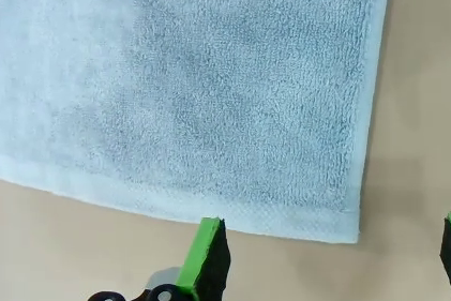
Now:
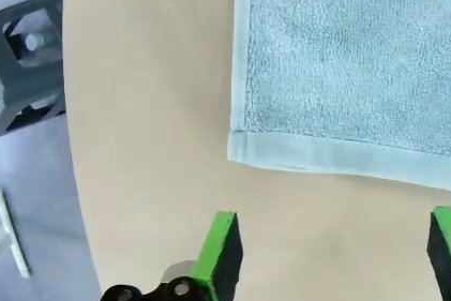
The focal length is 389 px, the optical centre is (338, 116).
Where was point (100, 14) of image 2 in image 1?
out of view
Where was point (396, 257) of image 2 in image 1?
[46, 279]
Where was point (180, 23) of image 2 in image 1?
out of view
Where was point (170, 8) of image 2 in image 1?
out of view
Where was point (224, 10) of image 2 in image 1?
out of view
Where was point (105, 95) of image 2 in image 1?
out of view
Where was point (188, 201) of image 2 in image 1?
out of view
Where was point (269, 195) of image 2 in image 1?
out of view
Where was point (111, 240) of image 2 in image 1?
out of view
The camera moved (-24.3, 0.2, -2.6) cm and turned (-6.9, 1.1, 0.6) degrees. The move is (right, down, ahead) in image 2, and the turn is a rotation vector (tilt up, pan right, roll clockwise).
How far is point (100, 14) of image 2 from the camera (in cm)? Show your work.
Same point in image 1: out of view, so can't triangulate
Estimated depth ≈ 18.3 cm
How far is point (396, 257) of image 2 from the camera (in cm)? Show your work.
Same point in image 1: (46, 279)
Lens distortion: too large to triangulate
Estimated depth ≈ 23.4 cm
